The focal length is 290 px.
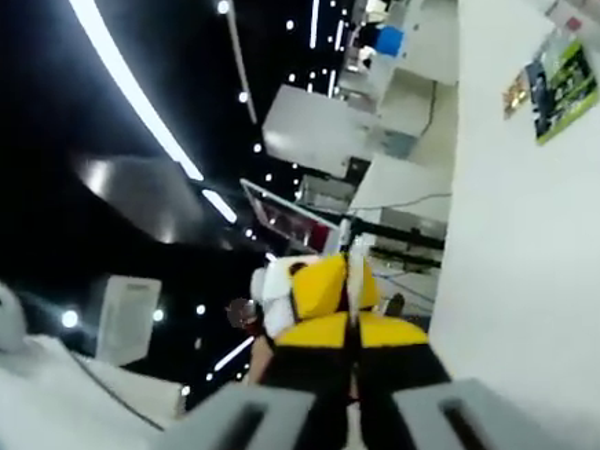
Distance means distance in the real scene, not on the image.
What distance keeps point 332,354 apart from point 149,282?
9.754 feet

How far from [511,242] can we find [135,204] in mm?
831

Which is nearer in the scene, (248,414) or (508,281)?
(248,414)

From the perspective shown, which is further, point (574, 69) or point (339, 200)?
point (339, 200)

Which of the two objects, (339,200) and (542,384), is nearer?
(542,384)

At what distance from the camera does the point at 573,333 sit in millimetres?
142

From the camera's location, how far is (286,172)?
218.79 inches

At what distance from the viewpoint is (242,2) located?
9.063 ft

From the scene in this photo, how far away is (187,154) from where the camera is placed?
2762 mm

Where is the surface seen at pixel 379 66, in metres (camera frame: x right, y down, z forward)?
(0.840, -1.768, 2.788)

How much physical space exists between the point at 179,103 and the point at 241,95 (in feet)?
4.060

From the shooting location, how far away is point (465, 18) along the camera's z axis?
0.561 m

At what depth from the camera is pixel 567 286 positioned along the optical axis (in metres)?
0.164

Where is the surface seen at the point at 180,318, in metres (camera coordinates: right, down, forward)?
(-1.903, 1.491, 4.107)

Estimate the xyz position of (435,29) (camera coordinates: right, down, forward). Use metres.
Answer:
(1.118, -1.686, 1.867)

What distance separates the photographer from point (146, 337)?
8.697ft

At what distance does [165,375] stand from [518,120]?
5175 mm

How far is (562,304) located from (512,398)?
0.107 m

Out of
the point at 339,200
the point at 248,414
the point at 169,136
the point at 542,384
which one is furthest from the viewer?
the point at 339,200

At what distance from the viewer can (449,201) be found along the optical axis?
1.889 m

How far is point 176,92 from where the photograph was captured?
2669mm

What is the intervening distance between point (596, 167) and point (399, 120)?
11.407 feet

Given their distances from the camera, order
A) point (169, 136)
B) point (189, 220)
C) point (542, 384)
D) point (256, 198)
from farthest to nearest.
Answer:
point (169, 136) > point (189, 220) > point (256, 198) > point (542, 384)
